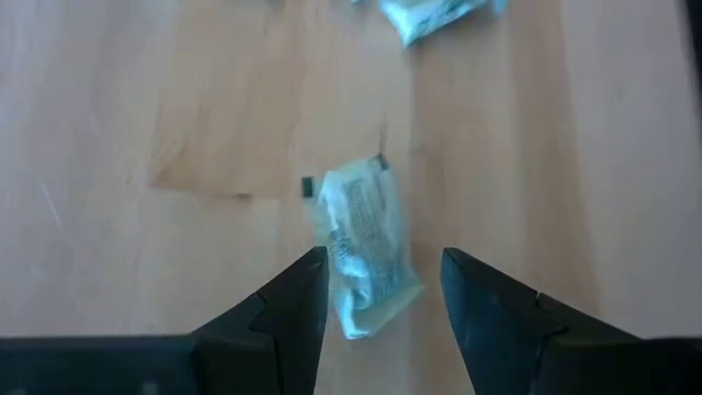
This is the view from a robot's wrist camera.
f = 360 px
Can you tell how far point (x=100, y=228) is from the camera in inches? Tell me briefly. Answer: That's 4.3 inches.
Kindly provide the distance between point (x=97, y=130) and point (x=87, y=249). (Unit: inches) Tell me briefly. Answer: Approximately 1.5 inches.
What's the camera's distance to point (x=234, y=134) in inches? Tell me briefly. Answer: I'd say 4.8 inches.
